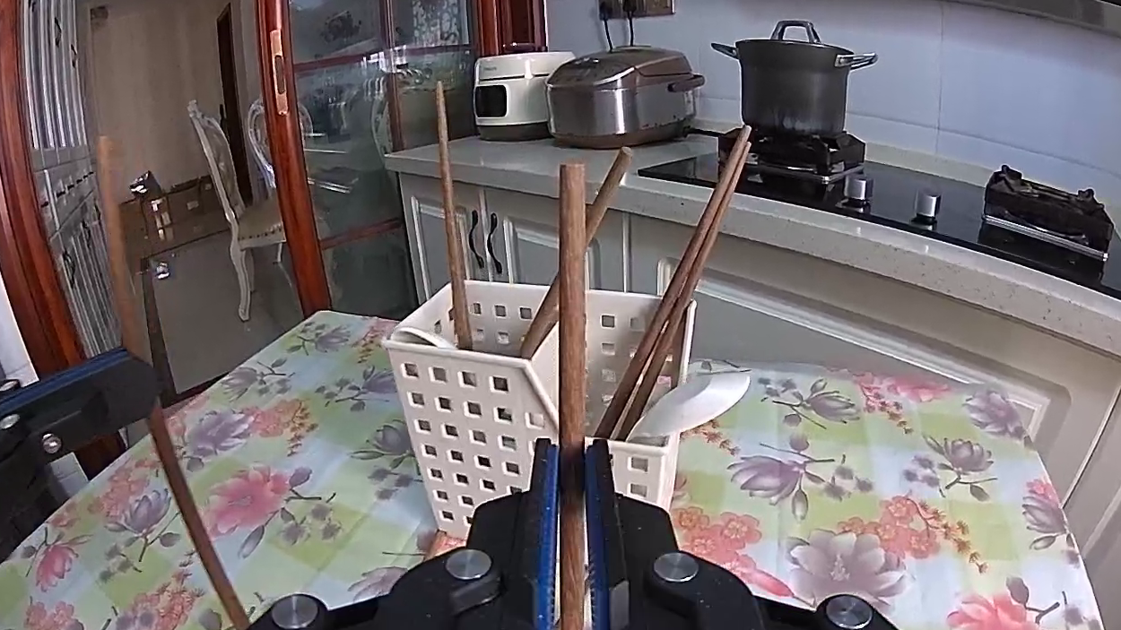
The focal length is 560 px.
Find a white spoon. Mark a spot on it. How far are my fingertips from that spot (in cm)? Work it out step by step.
Where the fingertips would meet: pixel (574, 476), depth ≈ 12.9 cm
White spoon: pixel (702, 396), depth ≈ 25.1 cm
Forward = object depth − fingertip depth = 25.1 − 12.9 = 12.2 cm
Right of the fingertips ≈ 6.1 cm
Down from the fingertips ≈ -0.3 cm
Total distance = √(forward² + right² + down²) = √(12.2² + 6.1² + (-0.3)²) = 13.6 cm
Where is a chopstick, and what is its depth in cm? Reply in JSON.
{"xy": [702, 238], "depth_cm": 28.9}
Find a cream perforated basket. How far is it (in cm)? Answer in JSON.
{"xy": [478, 409], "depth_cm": 27.7}
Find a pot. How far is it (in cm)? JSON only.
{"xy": [792, 81], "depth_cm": 77.4}
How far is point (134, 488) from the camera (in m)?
0.361
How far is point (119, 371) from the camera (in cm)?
11.8
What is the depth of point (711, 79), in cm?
124.8
